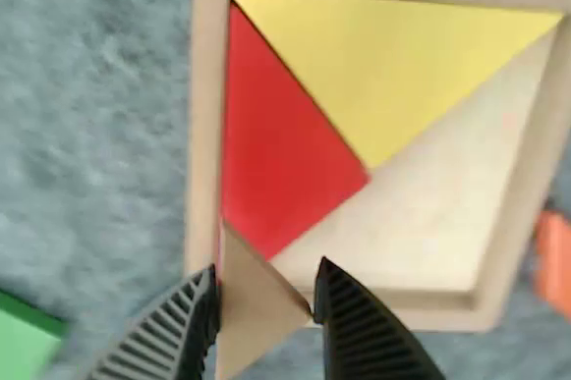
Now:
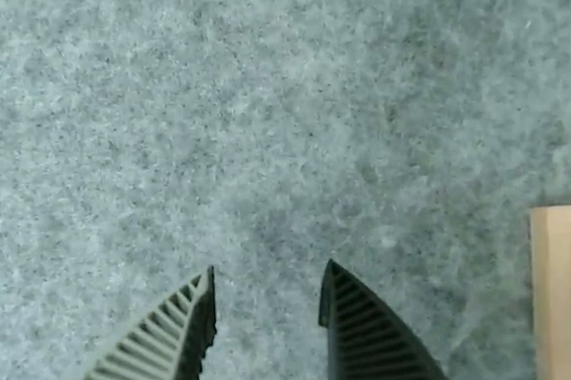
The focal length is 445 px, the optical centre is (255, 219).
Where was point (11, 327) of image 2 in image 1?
out of view
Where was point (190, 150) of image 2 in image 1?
out of view
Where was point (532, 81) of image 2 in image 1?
out of view
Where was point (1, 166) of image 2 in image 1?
out of view
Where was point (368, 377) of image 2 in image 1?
on the gripper
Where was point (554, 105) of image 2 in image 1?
out of view
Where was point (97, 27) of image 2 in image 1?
out of view
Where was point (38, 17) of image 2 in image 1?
out of view
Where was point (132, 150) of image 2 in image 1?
out of view
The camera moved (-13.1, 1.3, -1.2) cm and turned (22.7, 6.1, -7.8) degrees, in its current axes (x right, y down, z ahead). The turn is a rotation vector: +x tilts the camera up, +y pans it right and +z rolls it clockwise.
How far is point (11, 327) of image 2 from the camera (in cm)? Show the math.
In image 1: out of view, so can't triangulate
Estimated depth: about 15.6 cm
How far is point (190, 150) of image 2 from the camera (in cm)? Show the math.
In image 1: out of view, so can't triangulate
Estimated depth: about 15.2 cm
